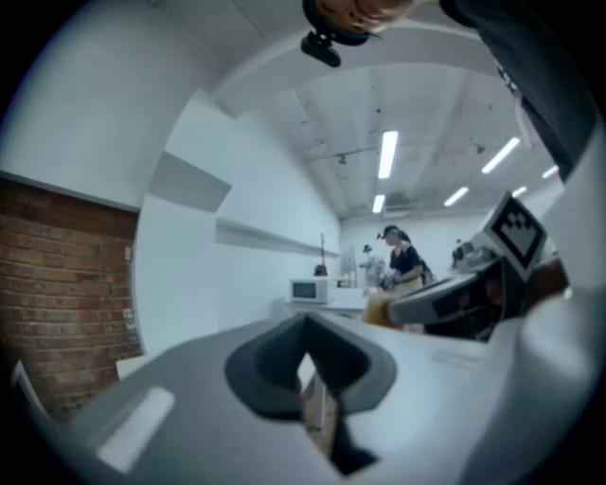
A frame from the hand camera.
More than 0.2 m between the camera and pixel (187, 260)?
(A) No
(B) Yes
B
More than 1 m between the camera and pixel (321, 213)?
(A) Yes
(B) No
A
More than 2 m between the camera and pixel (330, 296)?
(A) Yes
(B) No
B
More than 3 m between the camera and pixel (312, 289)?
(A) No
(B) Yes
A
More than 5.2 m between the camera and pixel (347, 139)?
(A) Yes
(B) No
B
More than 0.3 m between the camera and pixel (395, 308)?
(A) Yes
(B) No
B
How far from the camera would you say pixel (238, 116) is?
(A) 0.73 m
(B) 1.55 m
(C) 6.96 m
(D) 3.28 m
A
